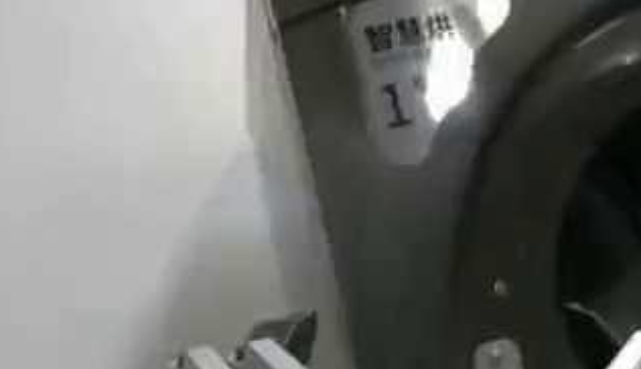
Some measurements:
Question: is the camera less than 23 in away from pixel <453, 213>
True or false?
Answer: True.

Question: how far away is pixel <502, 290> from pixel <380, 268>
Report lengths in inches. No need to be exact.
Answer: 3 in

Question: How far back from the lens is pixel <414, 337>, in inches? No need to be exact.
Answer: Maybe 17 in.

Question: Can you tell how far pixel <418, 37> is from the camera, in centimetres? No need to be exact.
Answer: Depth: 48 cm.

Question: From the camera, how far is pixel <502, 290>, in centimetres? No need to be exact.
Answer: 46 cm.

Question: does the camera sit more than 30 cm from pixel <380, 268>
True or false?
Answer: True.

